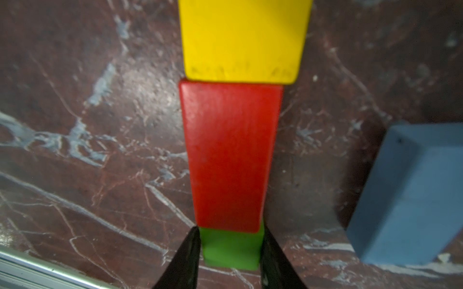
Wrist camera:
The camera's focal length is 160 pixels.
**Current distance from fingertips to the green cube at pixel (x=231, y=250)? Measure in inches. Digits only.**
0.5

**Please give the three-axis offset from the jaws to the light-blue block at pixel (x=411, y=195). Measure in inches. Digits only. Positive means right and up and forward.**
[+2.5, +1.8, -0.8]

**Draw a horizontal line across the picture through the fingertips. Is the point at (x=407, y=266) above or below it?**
Below.

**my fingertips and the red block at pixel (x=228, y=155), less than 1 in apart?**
No.

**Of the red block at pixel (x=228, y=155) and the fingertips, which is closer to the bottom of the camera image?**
The fingertips.

